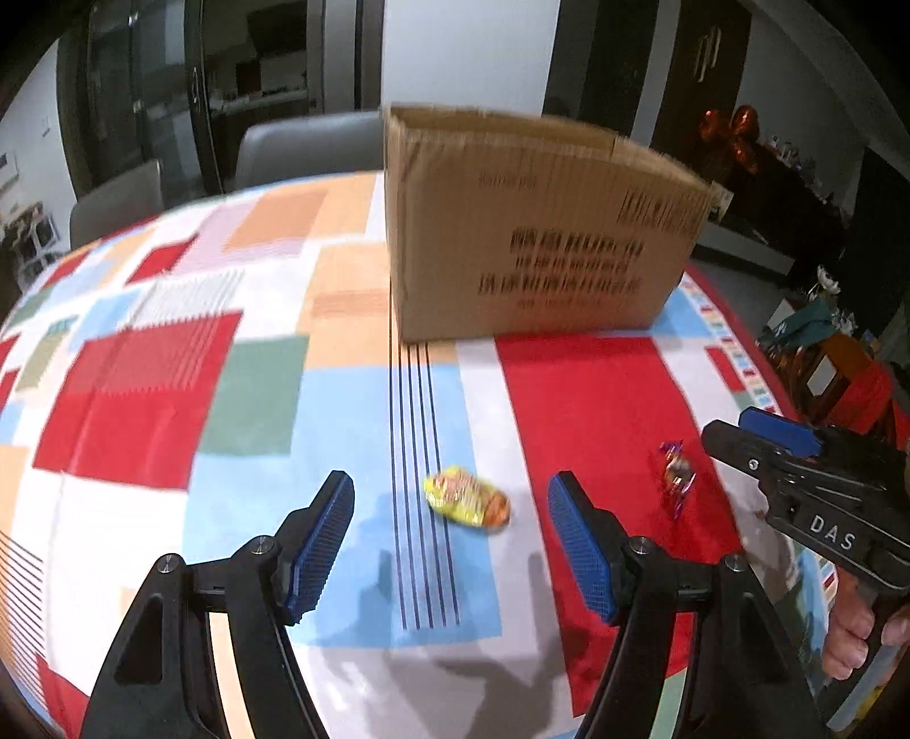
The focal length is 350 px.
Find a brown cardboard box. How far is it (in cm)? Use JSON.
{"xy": [519, 224], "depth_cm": 18.6}
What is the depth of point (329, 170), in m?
0.523
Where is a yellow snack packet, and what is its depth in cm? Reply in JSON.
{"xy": [456, 493], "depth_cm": 17.2}
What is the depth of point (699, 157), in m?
1.603
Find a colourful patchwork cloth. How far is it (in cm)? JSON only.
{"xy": [210, 357], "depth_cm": 23.7}
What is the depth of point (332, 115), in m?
0.484
